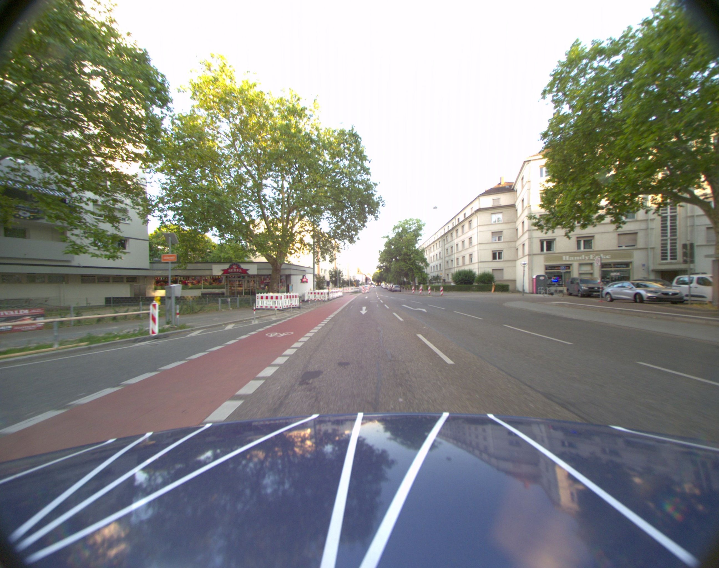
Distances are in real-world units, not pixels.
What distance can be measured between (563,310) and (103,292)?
116 feet

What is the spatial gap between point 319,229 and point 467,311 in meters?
18.1

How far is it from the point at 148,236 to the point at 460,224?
4908 cm

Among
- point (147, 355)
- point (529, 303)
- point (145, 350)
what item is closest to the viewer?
point (147, 355)

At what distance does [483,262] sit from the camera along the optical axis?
41208 millimetres

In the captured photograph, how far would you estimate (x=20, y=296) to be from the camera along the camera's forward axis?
18342 millimetres

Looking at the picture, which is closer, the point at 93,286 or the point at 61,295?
the point at 61,295

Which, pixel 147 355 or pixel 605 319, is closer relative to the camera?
pixel 147 355

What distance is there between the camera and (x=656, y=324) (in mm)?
10068

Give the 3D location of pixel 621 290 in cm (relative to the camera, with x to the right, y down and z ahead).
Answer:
(1812, 27, 1754)

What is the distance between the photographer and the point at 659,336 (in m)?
8.14

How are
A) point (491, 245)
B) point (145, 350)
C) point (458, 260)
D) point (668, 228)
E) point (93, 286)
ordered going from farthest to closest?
point (458, 260) > point (491, 245) > point (668, 228) > point (93, 286) > point (145, 350)

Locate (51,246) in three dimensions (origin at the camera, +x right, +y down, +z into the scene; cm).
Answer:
(-2387, -312, 1947)

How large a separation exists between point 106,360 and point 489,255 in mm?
44542

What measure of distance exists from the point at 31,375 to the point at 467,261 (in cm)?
5001

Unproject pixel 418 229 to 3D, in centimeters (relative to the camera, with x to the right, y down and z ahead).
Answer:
(1298, -1295, 5703)

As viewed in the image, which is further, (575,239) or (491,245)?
(491,245)

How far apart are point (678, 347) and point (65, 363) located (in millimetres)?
15698

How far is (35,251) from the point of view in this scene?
18764mm

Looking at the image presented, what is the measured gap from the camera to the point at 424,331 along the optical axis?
28.6 feet

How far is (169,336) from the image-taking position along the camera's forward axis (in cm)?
909

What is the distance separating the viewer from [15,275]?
18302 millimetres

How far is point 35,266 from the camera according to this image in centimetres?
1781
